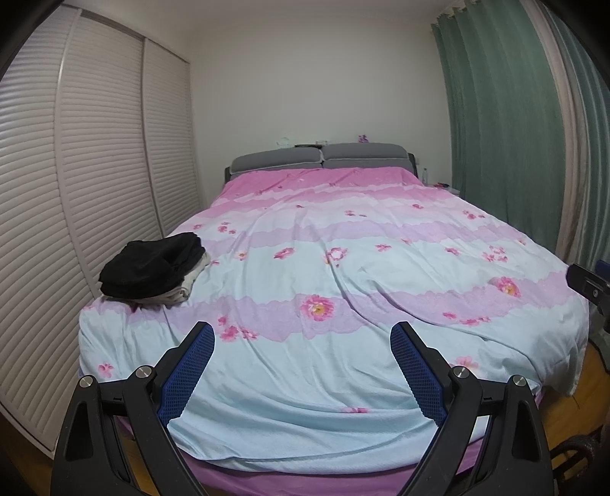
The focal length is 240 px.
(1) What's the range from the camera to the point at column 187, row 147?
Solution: 207.7 cm
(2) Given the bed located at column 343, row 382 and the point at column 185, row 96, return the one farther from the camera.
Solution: the point at column 185, row 96
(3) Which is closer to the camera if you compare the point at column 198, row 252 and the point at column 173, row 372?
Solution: the point at column 173, row 372
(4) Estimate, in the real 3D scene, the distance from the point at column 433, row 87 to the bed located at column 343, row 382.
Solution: 291.3 cm
